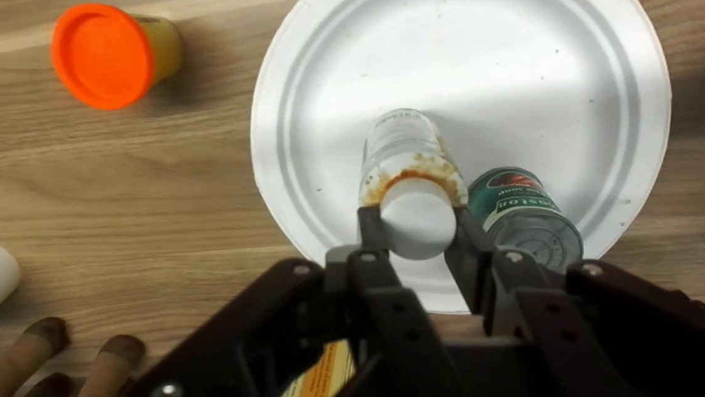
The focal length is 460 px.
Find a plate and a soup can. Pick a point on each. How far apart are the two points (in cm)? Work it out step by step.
Plate: pixel (468, 61), depth: about 24.7 cm
Soup can: pixel (526, 216), depth: about 20.6 cm
Offset in the image plane: about 8.2 cm
Depth offset = 24.7 - 20.6 = 4.1 cm
Straight-line distance = sqrt(offset in the image plane^2 + depth offset^2) = sqrt(8.2^2 + 4.1^2) = 9.2 cm
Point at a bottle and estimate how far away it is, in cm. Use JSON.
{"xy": [400, 145], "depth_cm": 18.3}
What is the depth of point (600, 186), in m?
0.246
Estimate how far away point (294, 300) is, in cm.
10.8
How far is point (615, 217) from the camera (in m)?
0.246
